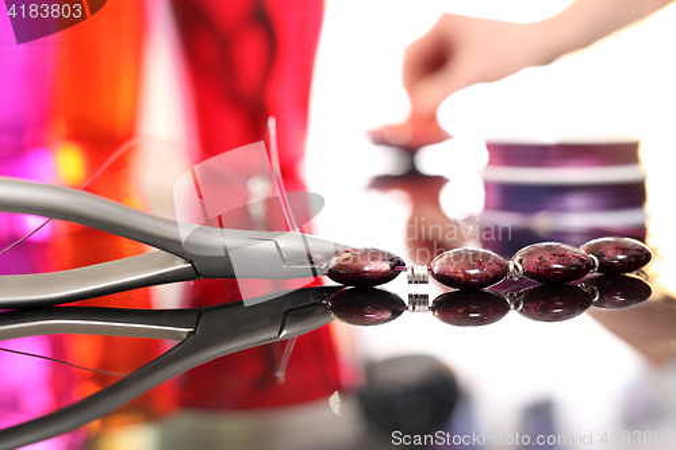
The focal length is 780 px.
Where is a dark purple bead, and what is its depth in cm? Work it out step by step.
Pixel: (553, 262)
Edge pixels: (513, 260), (592, 265)
Apparent span = sqrt((592 - 513)^2 + (265 - 260)^2) = 79 px
Actual span ≈ 1.8 cm
Depth = focal length * actual span / apparent span = 780 * 1.8 / 79 = 17.8 cm
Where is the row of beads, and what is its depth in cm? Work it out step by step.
Pixel: (494, 265)
Edge pixels: (326, 273), (650, 257)
Apparent span = sqrt((650 - 326)^2 + (273 - 257)^2) = 324 px
Actual span ≈ 7.3 cm
Depth = focal length * actual span / apparent span = 780 * 7.3 / 324 = 17.6 cm
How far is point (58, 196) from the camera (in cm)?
16.3
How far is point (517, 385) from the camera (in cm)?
13.6
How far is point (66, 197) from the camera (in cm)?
16.4
